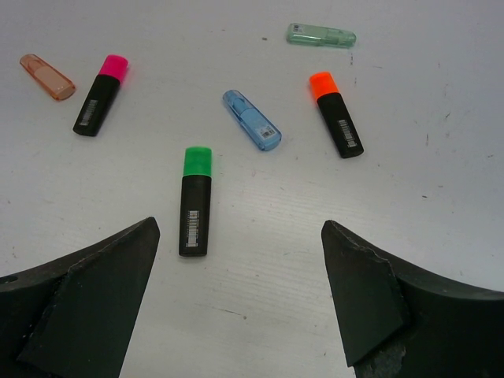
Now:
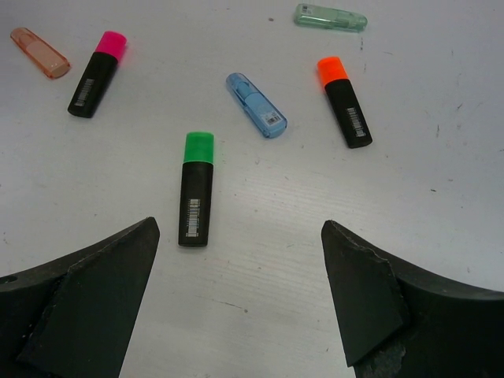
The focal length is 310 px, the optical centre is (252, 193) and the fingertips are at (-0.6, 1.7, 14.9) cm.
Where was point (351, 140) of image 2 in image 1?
[343, 150]
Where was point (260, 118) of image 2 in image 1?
[255, 132]
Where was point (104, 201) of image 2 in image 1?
[107, 215]
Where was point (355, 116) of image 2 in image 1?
[346, 127]
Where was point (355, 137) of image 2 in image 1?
[347, 147]
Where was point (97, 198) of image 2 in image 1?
[101, 212]
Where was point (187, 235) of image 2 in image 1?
[187, 246]
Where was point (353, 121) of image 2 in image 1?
[344, 132]
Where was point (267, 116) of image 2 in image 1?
[262, 130]
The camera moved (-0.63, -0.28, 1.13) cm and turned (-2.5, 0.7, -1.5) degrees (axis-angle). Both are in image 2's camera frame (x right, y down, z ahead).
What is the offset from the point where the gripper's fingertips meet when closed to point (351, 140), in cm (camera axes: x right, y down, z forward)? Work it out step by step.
Same point in image 1: (343, 150)
Lens distortion: small
With the camera's turn undone = (343, 150) rotated by (2.5, -0.7, 1.5) degrees = (341, 139)
Shift in x = 341 − 351 = -10 px
Pixels from centre = 341 − 252 = 89 px
Depth = (focal length × move right − pixels from centre × move ahead) ÷ shift = (310 × (-0.63) − 89 × 1.13) ÷ (-10) = (-195.3 − 100.57) ÷ (-10) = -295.87 ÷ (-10) = 29.6 cm
Right of the camera ≈ 9.6 cm
Down from the camera ≈ -5.1 cm
From the fingertips = (right, down, depth) − fingertips = (9.6, -5.1, 29.6) − (-0.6, 1.7, 14.9) = (10.2, -6.8, 14.7) cm
Between the fingers? no
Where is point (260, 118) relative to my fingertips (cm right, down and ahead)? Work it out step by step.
Same point in image 1: (255, 132)
Lens distortion: small
With the camera's turn undone = (255, 132) rotated by (2.5, -0.7, 1.5) degrees = (253, 118)
Shift in x = 253 − 260 = -7 px, too small to triangulate
Depth ≈ 29.5 cm
Right of the camera = (x − centre x) × depth ÷ focal length = (260 − 252) × 29.5 ÷ 310 = 0.8 cm
Down from the camera = (y − centre y) × depth ÷ focal length = (118 − 193) × 29.5 ÷ 310 = -7.1 cm
From the fingertips = (right, down, depth) − fingertips = (0.8, -7.1, 29.5) − (-0.6, 1.7, 14.9) = (1.4, -8.8, 14.6) cm
Between the fingers? no
